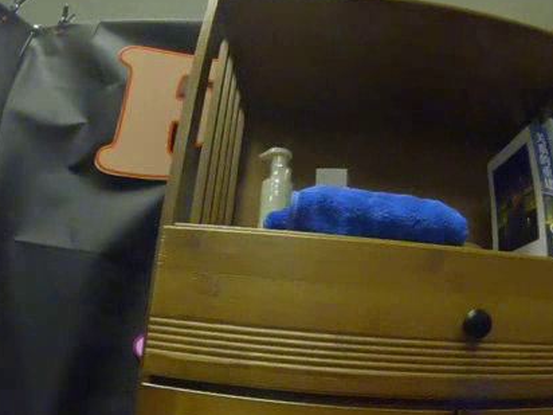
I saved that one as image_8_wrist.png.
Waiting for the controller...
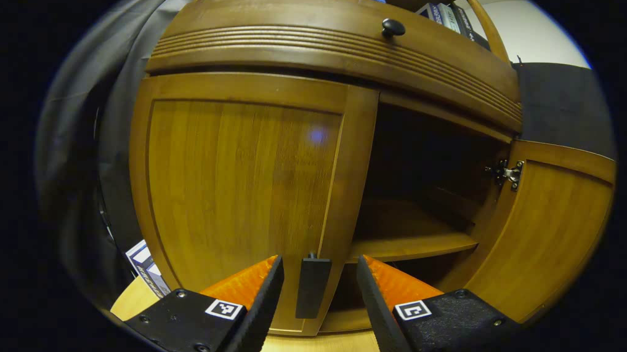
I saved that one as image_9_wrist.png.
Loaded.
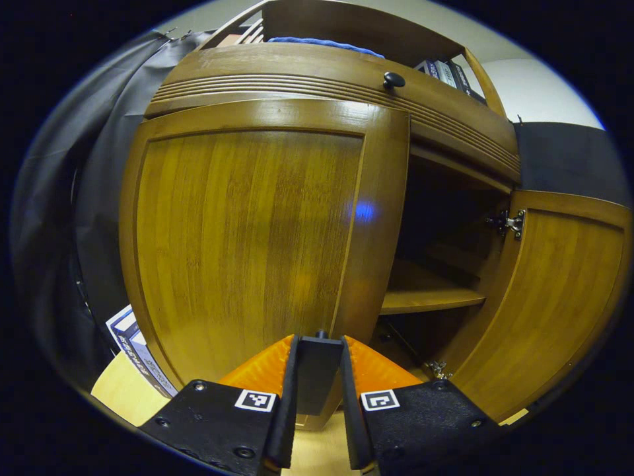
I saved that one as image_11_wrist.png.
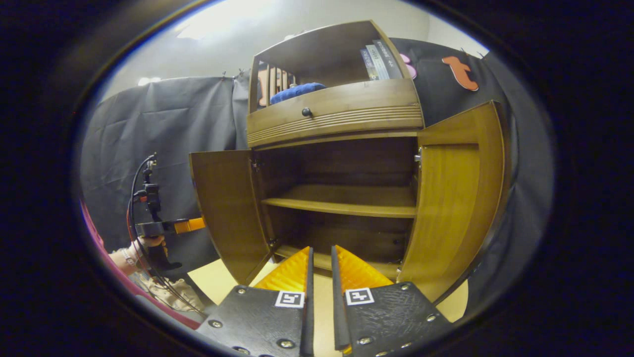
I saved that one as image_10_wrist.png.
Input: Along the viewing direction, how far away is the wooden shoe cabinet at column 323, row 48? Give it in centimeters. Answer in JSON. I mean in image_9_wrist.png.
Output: {"answer_cm": 13.9}
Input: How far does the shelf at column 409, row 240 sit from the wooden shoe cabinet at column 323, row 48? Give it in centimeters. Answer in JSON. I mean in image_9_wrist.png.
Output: {"answer_cm": 31.5}
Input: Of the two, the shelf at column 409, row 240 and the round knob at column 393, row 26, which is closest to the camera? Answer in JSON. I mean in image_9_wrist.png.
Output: {"answer": "round knob"}
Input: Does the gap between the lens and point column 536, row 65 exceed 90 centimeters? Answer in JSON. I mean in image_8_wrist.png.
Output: {"answer": false}
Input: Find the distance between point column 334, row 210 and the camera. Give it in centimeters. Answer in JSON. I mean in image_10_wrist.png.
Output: {"answer_cm": 47.9}
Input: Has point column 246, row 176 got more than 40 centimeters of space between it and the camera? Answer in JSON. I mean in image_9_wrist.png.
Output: {"answer": false}
